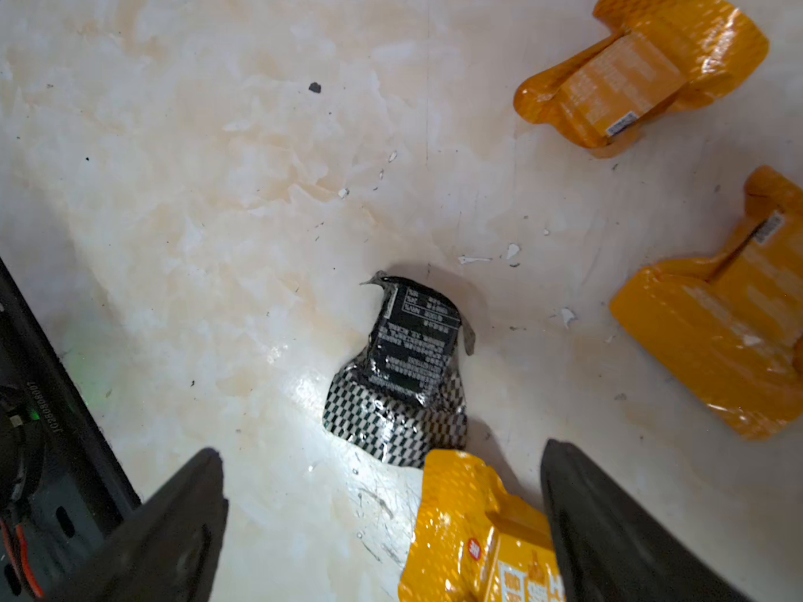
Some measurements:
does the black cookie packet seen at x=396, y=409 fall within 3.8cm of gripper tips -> no
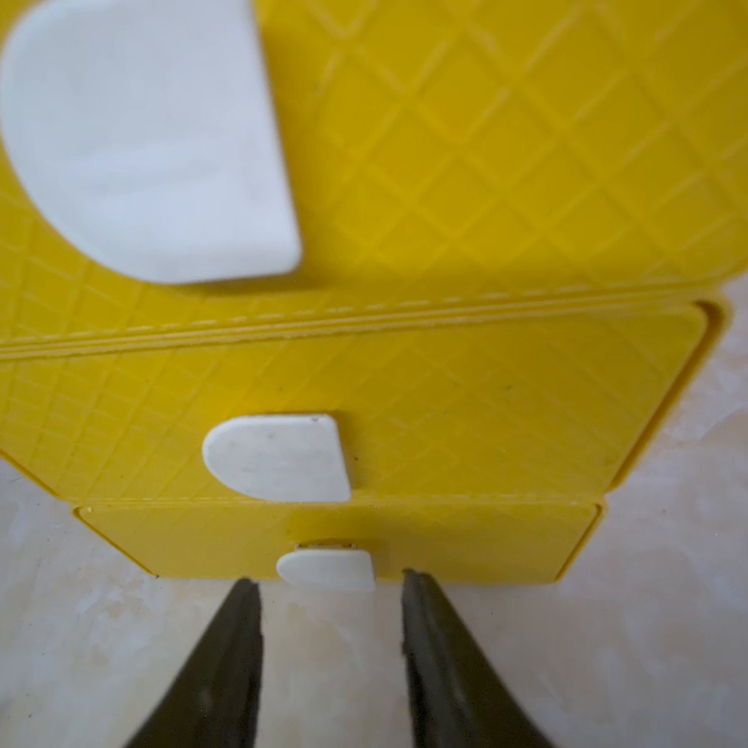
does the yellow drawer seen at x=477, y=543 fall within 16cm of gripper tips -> yes
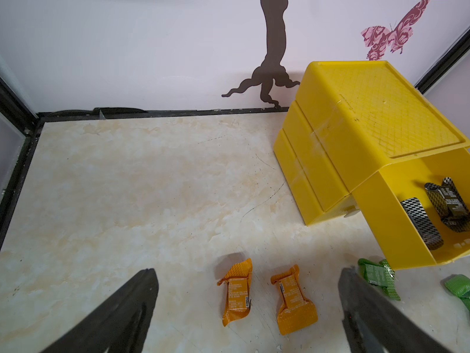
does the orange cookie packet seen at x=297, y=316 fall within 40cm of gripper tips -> yes
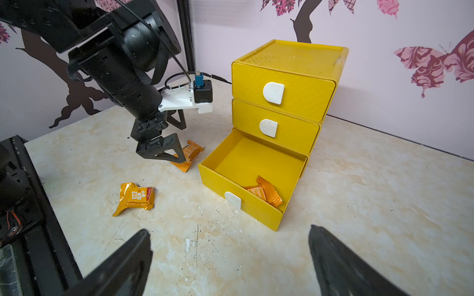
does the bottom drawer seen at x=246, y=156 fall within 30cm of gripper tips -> no
